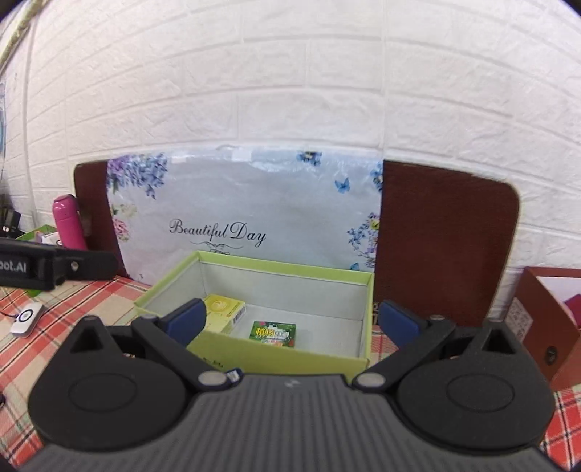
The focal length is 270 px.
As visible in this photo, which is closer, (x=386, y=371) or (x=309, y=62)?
(x=386, y=371)

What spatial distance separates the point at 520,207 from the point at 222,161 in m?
0.430

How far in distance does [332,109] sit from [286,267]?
227mm

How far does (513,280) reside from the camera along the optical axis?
1.073 feet

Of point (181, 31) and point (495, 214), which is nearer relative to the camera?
point (495, 214)

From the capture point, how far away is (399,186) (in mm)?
315

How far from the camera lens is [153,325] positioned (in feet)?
0.263

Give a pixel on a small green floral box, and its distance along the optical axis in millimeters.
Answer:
(274,334), 342 millimeters

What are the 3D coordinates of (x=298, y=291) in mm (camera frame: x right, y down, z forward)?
(12, 82, 391)

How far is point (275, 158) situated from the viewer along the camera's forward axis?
34.2 cm

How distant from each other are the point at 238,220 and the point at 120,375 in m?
0.341

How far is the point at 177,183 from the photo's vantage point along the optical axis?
0.389 meters

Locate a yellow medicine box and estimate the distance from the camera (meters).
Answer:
(223, 311), 0.388 meters

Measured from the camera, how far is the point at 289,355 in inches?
9.23

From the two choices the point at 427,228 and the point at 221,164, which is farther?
the point at 221,164

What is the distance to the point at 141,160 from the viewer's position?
0.398 metres

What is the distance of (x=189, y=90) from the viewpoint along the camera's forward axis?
0.356m

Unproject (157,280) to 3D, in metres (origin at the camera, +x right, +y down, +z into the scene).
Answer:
(-0.264, 0.090, 0.484)

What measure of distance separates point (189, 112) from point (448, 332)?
425 mm
